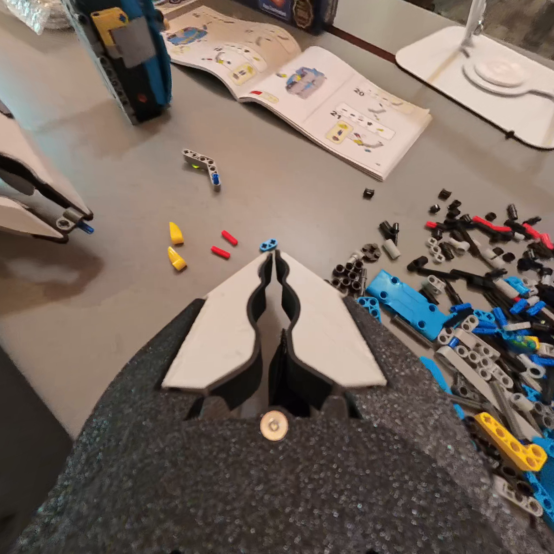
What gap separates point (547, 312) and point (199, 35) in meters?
0.478

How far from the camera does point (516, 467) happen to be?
0.437 feet

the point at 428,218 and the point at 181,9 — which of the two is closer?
the point at 428,218

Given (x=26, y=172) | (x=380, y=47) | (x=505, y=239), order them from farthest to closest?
(x=380, y=47) → (x=505, y=239) → (x=26, y=172)

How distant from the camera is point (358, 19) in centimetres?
35.2

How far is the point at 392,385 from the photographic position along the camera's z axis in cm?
6.4

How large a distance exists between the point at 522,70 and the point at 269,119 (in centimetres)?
33.5

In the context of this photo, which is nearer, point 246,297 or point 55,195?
point 246,297

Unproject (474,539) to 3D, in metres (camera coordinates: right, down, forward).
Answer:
(0.032, 0.042, 0.037)

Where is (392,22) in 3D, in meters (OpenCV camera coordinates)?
(0.176, -0.388, 0.354)

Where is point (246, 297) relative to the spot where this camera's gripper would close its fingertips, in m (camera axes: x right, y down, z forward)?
(-0.012, 0.024, -0.058)

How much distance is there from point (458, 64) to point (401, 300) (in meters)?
0.364

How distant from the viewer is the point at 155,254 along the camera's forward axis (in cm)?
18.6

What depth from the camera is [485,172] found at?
239 millimetres

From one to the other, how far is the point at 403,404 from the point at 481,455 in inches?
5.38

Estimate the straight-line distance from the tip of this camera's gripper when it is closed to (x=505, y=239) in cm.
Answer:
20.9

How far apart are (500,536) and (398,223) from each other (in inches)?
8.08

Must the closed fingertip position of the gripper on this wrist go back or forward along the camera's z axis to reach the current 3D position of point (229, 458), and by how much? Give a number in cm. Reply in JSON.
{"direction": "back", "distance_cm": 10.6}

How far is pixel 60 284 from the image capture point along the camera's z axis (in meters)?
0.172

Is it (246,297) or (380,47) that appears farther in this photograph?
(380,47)

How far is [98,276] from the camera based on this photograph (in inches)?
6.93

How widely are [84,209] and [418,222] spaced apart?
10.24 inches

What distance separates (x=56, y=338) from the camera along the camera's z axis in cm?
15.7

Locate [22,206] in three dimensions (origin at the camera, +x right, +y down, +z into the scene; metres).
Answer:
(-0.142, -0.039, 0.130)

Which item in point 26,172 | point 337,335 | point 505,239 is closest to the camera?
point 337,335

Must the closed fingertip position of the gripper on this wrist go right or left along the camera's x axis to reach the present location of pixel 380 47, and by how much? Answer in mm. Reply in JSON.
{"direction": "right", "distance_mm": 144}

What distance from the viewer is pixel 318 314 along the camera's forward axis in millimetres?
87
